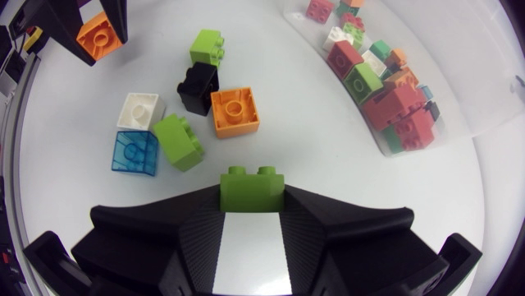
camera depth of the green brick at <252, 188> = 84 mm
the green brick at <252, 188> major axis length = 30 mm
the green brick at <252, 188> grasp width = 18 mm
